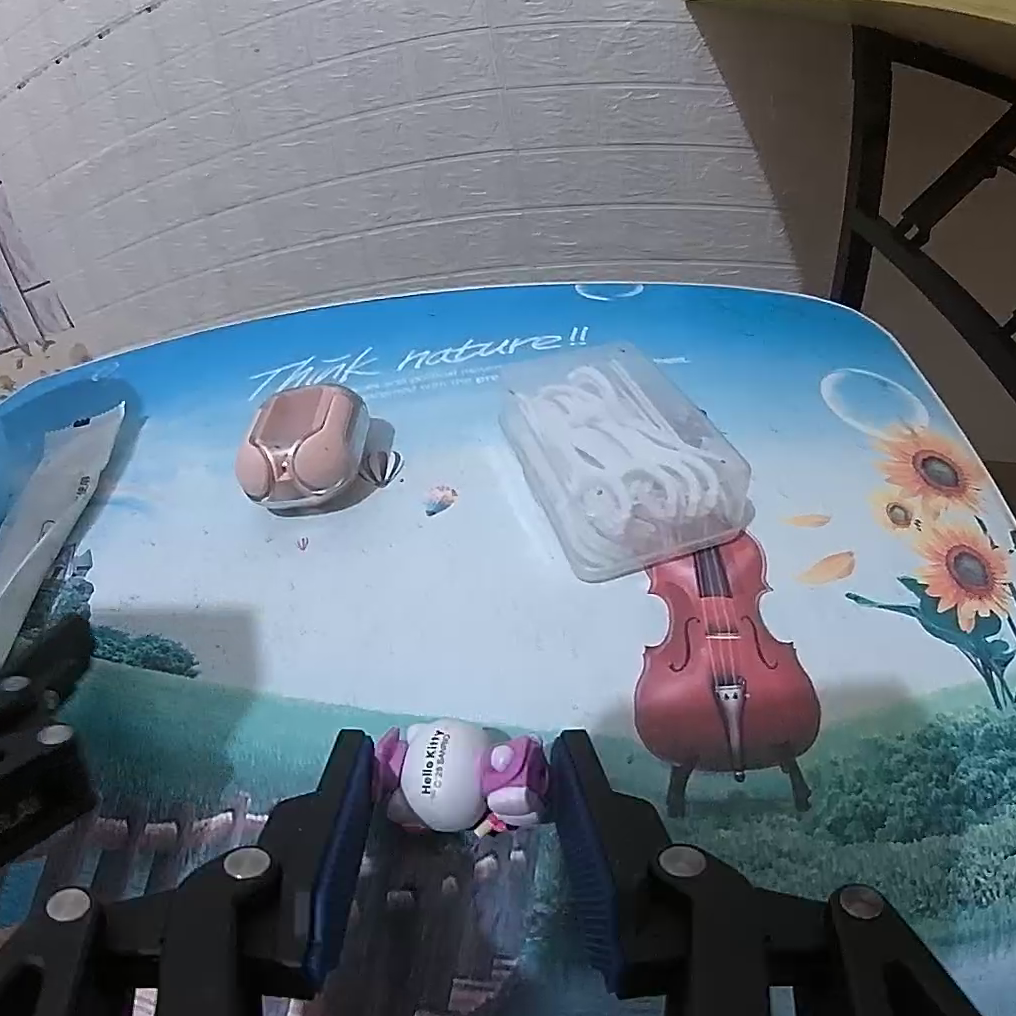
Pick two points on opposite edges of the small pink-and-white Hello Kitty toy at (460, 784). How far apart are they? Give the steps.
Real span ≈ 2.1 cm
Opposite edges: (458, 831), (463, 722)
Span in the image = √((463 − 458)² + (831 − 722)²) = 109 px
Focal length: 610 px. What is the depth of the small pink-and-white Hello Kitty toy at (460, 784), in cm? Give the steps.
Distance from the camera = focal length × real span ÷ span in the image = 610 × 2.1 ÷ 109 = 11.8 cm
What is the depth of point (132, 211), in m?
0.622
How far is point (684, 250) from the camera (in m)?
0.630
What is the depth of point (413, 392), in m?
0.236
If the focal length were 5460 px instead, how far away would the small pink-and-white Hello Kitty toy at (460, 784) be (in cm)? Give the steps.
Distance from the camera = focal length × real span ÷ span in the image = 5460 × 2.1 ÷ 109 = 105.2 cm
